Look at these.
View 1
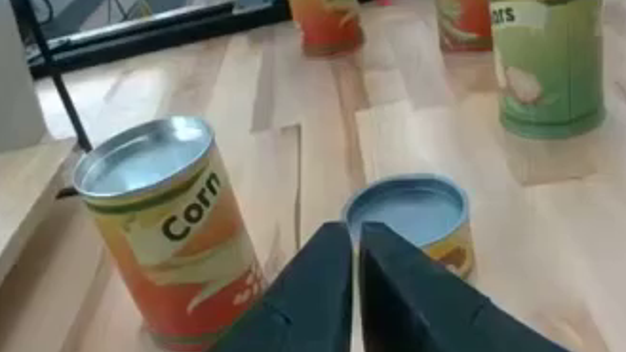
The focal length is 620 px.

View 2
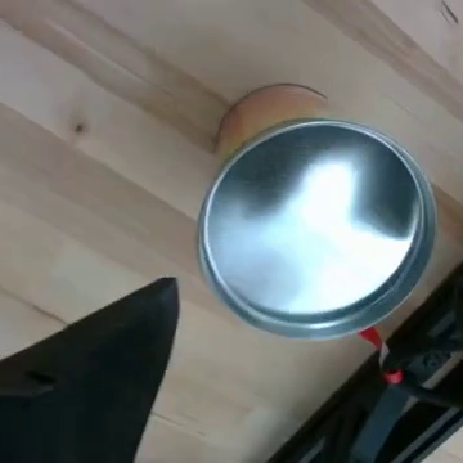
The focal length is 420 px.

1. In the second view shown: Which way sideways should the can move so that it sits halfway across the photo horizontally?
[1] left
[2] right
1
